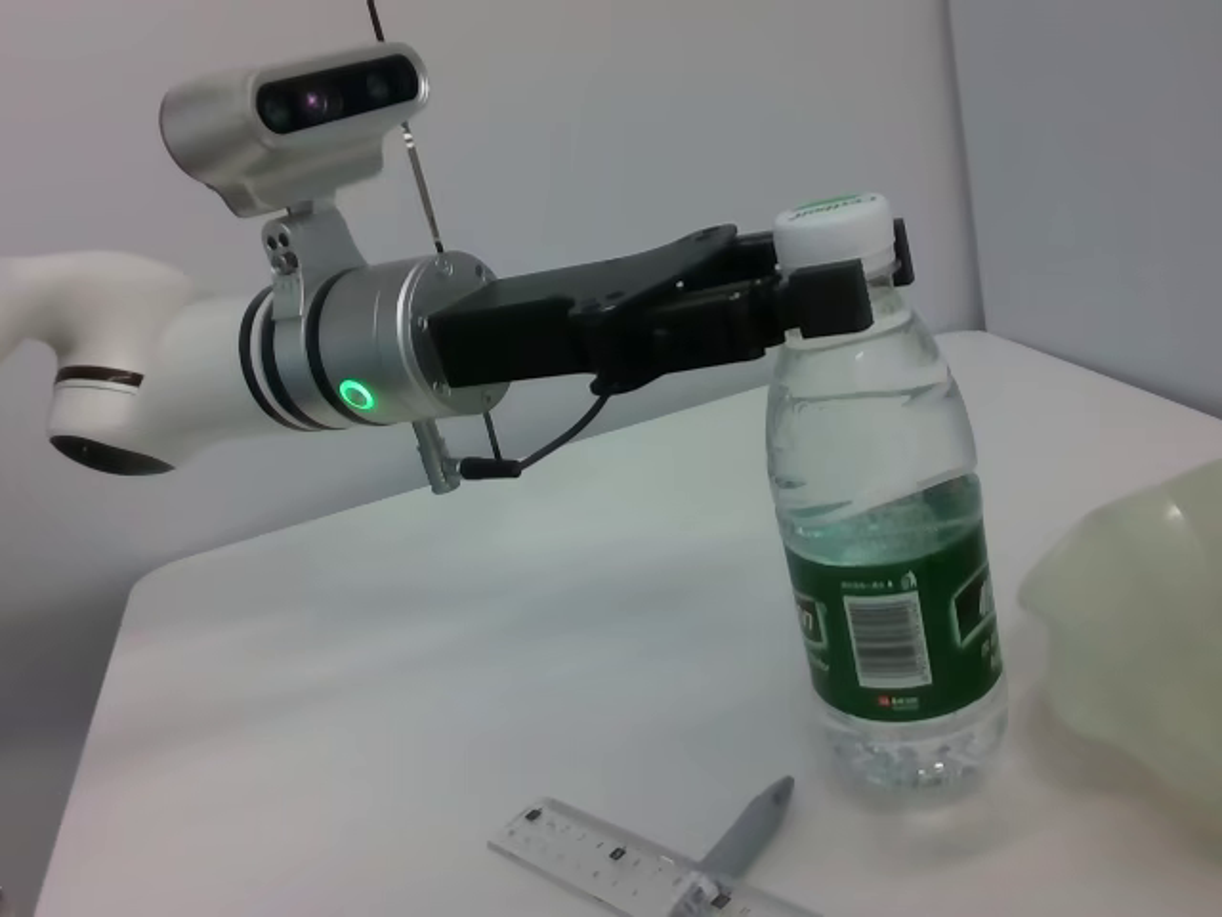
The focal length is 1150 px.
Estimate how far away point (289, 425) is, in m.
0.424
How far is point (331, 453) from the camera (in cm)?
76.9
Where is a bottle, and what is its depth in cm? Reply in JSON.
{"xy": [871, 447], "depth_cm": 34.0}
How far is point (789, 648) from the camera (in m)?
0.500
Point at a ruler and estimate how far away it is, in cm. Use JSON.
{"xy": [600, 860], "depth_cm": 40.0}
